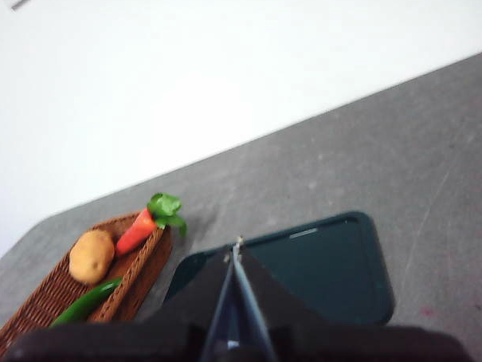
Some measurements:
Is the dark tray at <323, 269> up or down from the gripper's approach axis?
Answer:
Down
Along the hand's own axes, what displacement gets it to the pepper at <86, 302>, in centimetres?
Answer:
Left by 20.2 cm, down by 25.9 cm, forward by 30.0 cm
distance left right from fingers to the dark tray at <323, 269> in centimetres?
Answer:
Right by 9.6 cm
